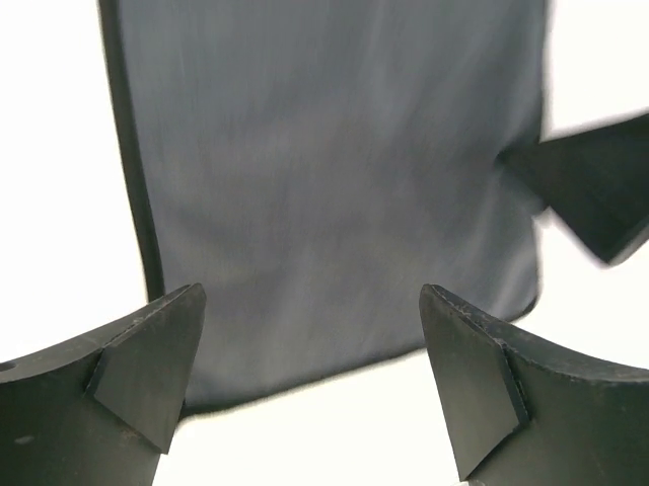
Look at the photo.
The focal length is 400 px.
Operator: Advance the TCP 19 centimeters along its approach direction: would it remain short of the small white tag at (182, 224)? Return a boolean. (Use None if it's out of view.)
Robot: None
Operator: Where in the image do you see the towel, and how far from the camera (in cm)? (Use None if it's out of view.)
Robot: (325, 172), 24 centimeters
